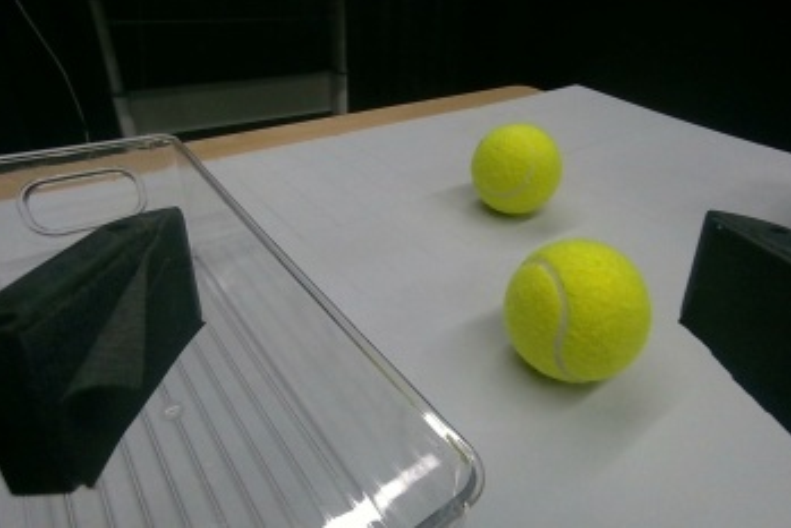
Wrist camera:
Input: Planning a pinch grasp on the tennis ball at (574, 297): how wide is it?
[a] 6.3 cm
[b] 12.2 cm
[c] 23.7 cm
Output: [a] 6.3 cm
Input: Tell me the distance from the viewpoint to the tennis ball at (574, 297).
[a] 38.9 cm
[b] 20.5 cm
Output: [b] 20.5 cm
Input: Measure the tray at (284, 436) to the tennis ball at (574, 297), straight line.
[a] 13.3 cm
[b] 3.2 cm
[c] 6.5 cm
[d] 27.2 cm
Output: [a] 13.3 cm
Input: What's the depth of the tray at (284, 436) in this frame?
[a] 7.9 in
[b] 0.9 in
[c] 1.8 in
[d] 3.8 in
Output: [a] 7.9 in
